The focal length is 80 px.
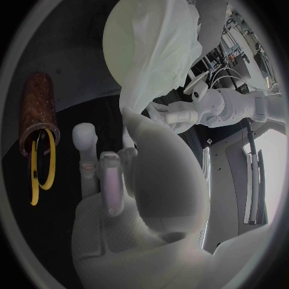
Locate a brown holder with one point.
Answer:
[36, 111]

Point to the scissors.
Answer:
(38,169)

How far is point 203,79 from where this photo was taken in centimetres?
112.7
